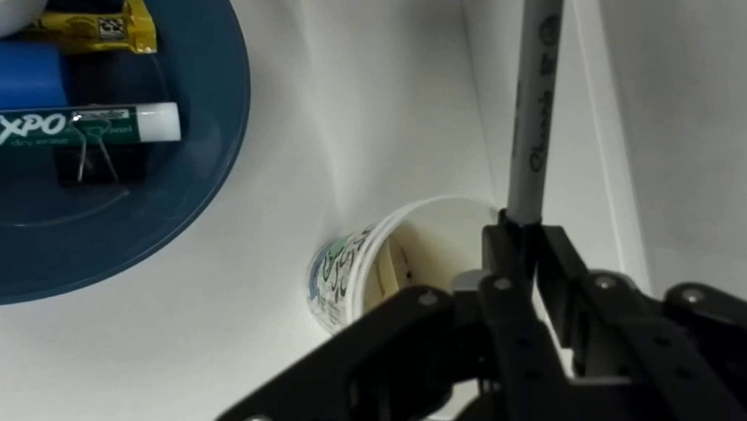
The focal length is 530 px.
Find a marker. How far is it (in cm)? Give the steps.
Position in the image: (537, 89)
Opposite edges: (518, 75), (556, 78)
Size in the image = sqrt((556 - 518)^2 + (78 - 75)^2) = 38 px
True size: about 1.1 cm
Distance from the camera = focal length * true size / size in the image = 530 * 1.1 / 38 = 15.3 cm
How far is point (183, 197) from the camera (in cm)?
22.9
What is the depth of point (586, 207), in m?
0.31
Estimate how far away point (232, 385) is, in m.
0.28
